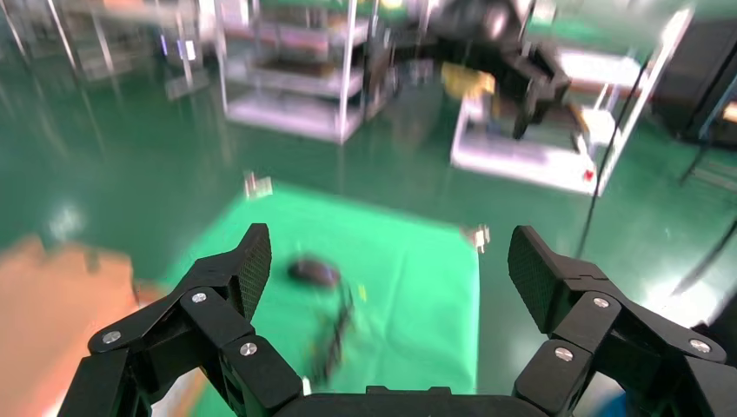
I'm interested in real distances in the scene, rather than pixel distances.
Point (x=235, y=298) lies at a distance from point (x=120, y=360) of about 4.0cm.
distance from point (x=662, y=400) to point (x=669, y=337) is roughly 1.6cm
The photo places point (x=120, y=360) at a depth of 8.5cm.
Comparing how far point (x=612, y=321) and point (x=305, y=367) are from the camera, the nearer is point (x=612, y=321).
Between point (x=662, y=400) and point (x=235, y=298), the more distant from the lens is point (x=235, y=298).
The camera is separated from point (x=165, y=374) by 10.2cm.
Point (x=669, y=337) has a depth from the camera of 9.4cm.
